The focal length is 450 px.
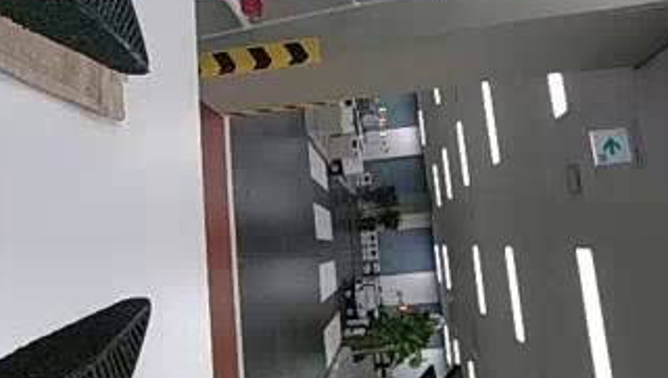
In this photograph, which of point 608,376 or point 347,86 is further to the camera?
point 608,376

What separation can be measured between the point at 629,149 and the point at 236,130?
2.724 meters

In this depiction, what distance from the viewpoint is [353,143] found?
9059 millimetres

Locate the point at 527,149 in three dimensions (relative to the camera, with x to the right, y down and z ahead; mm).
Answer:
(2184, -449, 5139)

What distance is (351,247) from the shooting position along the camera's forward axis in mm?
10463

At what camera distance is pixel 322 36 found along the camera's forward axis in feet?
7.399

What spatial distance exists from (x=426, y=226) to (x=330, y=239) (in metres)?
2.884

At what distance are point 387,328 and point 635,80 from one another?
700.5 cm

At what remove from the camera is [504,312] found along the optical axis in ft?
22.905

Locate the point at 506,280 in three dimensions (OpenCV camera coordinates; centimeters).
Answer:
(262.2, 140.1, 693.7)

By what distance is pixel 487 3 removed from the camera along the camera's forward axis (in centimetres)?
215.8

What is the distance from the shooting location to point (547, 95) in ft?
14.126

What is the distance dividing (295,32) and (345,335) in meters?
7.519

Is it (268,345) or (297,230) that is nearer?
(268,345)

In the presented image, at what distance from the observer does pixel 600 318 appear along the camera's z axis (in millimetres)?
3677

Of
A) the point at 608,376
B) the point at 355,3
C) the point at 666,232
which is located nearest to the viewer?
the point at 355,3

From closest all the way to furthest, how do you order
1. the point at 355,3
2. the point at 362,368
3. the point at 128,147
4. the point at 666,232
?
the point at 128,147 → the point at 355,3 → the point at 666,232 → the point at 362,368

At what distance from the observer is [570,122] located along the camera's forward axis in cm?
387.7

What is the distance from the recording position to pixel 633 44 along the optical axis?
247.3 centimetres

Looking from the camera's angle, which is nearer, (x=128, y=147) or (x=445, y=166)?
(x=128, y=147)

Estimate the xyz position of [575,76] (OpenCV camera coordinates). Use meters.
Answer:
(1.964, -0.919, 3.686)

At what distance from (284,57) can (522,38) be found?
1.222 metres

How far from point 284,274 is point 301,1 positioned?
9.745 feet
